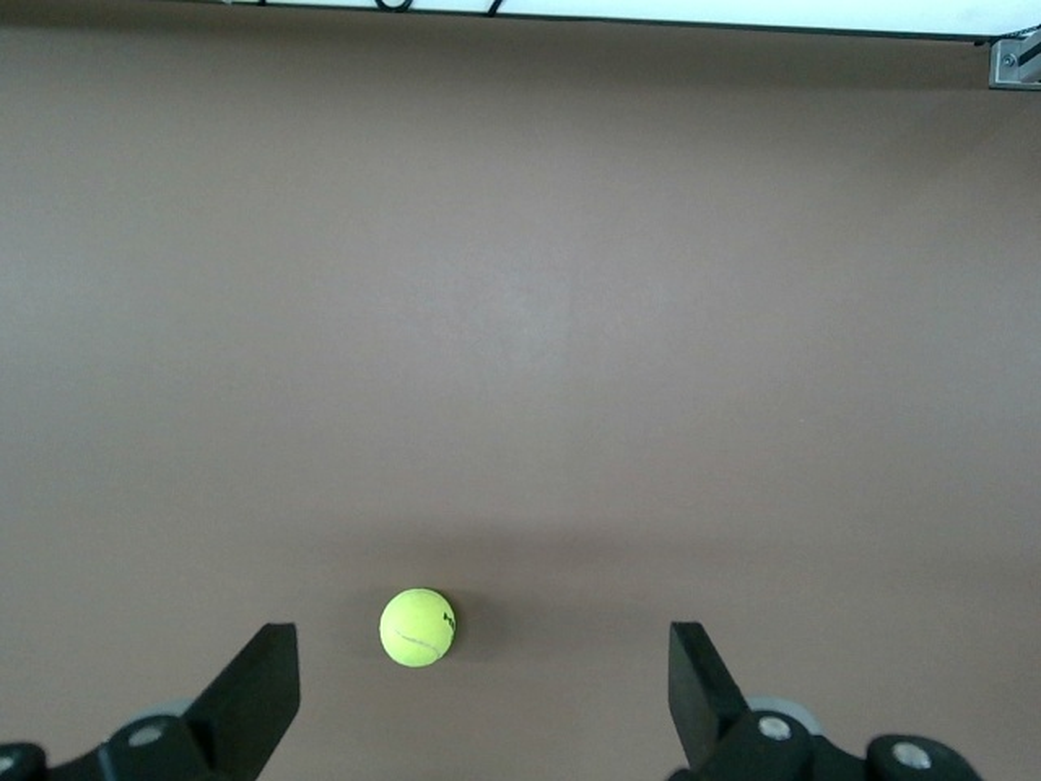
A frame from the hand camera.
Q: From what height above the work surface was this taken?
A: The lens's height over the work surface is 58.3 cm.
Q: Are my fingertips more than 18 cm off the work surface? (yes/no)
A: Yes
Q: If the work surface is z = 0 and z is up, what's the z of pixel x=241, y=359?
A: Measured up from the work surface, pixel x=241, y=359 is at 0.0 cm.
